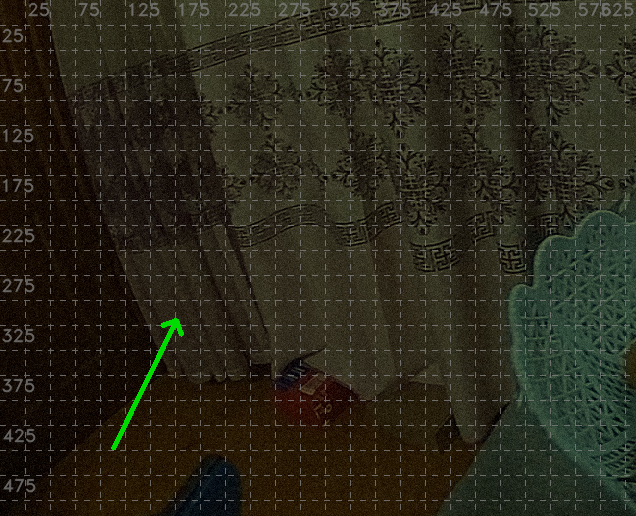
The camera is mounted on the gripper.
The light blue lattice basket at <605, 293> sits 23.5 centimetres from the camera.
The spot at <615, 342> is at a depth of 22.5 centimetres.
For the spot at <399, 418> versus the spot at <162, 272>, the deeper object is the spot at <162, 272>.
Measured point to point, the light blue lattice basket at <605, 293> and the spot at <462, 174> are 61.5 centimetres apart.
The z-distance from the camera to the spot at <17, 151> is 139.3 centimetres.
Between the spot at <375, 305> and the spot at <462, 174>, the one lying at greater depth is the spot at <375, 305>.
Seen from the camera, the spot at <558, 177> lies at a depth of 71.9 centimetres.
